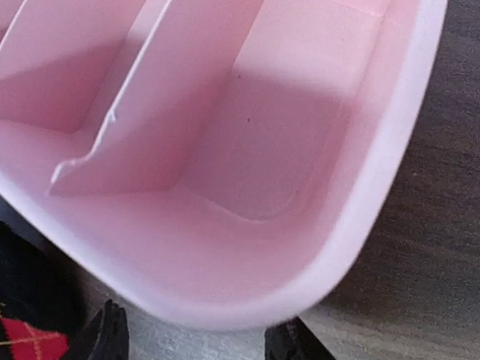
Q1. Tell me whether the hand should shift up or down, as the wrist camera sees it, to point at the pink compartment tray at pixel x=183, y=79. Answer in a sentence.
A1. In the wrist camera frame, the gripper points at the pink compartment tray by going up.

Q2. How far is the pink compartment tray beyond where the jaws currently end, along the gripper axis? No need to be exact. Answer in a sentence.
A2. The axial distance from the jaws to the pink compartment tray is 52 millimeters.

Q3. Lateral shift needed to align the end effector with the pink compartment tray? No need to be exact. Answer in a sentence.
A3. For the fingers to line up with the pink compartment tray, the hand should shift 4 millimeters left.

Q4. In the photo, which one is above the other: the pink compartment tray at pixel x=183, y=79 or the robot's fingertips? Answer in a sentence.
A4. In the photo, the pink compartment tray at pixel x=183, y=79 is above the robot's fingertips.

